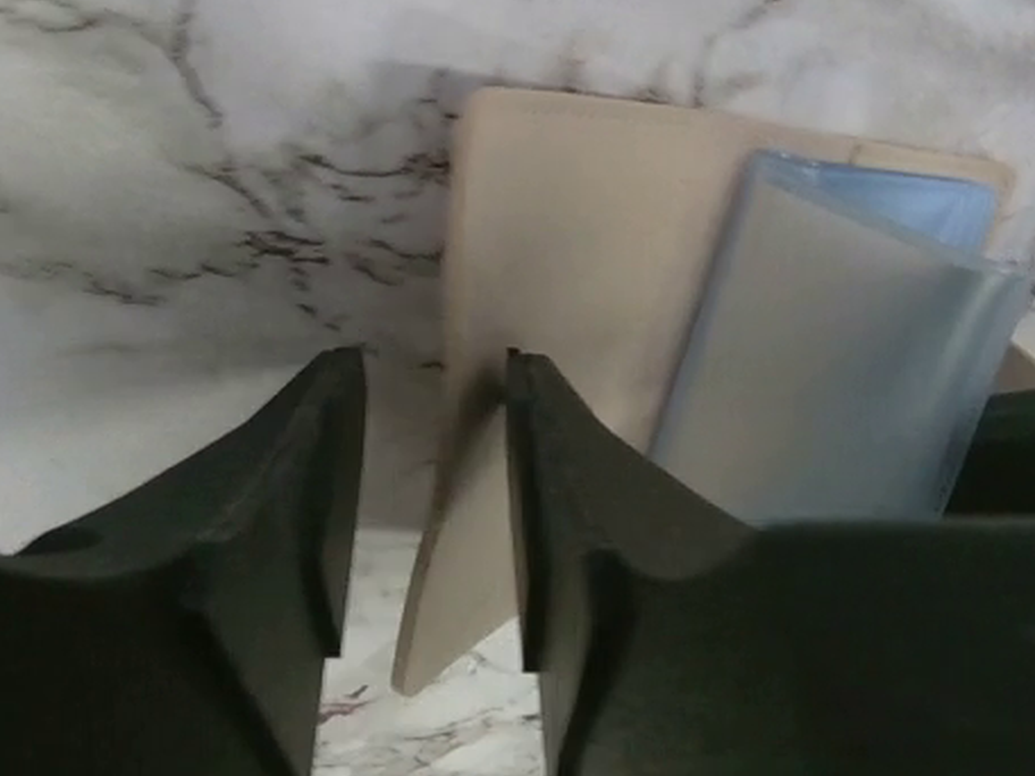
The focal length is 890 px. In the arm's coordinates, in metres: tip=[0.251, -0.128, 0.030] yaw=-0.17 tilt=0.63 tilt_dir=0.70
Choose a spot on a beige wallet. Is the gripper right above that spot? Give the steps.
Beige wallet: at (591, 203)
Spot straight below the gripper: (398, 329)
Gap right in the image ≈ 0.034 m
Gap up in the image ≈ 0.023 m
Image right, in the arm's axes = (cos(yaw), sin(yaw)) = (cos(-0.17), sin(-0.17)) = (0.986, -0.169)
Image up, in the arm's axes = (-sin(yaw), cos(yaw)) = (0.169, 0.986)
Move = gap right × image right + gap up × image up = 0.034 × (0.986, -0.169) + 0.023 × (0.169, 0.986) = (0.037, 0.017) m
Target = tip + move = (0.251, -0.128) + (0.037, 0.017) = (0.288, -0.111) m
Distance to move = √(0.037² + 0.017²) = 0.041 m
Lined up (within 0.02 m)? 0.041 ≥ 0.02, so no
